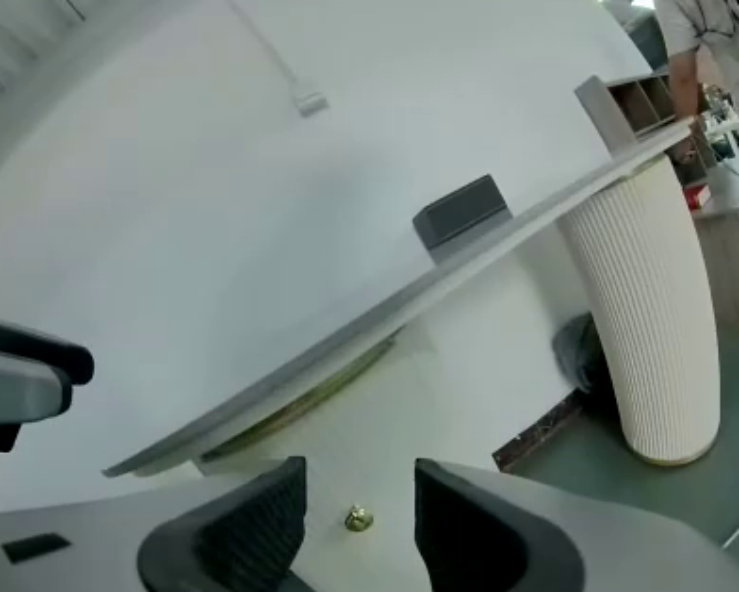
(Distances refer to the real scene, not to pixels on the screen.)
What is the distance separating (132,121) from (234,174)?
17.94 inches

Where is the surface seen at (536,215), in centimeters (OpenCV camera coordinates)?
(16.5, -8.1, 26.0)

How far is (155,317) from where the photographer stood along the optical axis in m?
0.691

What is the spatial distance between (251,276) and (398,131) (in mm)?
597

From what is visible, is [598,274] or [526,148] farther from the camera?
[526,148]

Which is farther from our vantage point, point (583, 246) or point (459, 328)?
point (459, 328)

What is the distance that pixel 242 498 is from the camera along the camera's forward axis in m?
0.063

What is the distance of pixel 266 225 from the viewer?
737 millimetres

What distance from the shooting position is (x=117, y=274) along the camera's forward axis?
67.8 centimetres

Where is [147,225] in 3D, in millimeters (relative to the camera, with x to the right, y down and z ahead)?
(-643, -219, 694)

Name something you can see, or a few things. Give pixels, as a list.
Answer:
- small round brass-coloured knob (357, 515)

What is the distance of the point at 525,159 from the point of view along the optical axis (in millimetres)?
841

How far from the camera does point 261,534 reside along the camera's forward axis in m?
0.063

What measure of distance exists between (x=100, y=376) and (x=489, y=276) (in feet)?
4.091

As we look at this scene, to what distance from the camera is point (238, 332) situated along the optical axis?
720 millimetres

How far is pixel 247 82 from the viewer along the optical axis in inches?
29.10

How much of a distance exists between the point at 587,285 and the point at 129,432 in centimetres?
133.9

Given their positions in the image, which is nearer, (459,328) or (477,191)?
(477,191)
